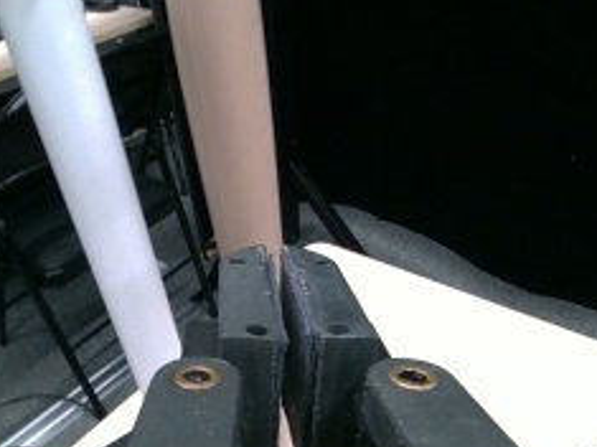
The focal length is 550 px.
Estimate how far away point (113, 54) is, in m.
1.028
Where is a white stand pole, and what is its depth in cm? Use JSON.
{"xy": [39, 16], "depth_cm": 11.6}
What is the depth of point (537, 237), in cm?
131.1
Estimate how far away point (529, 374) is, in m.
0.515
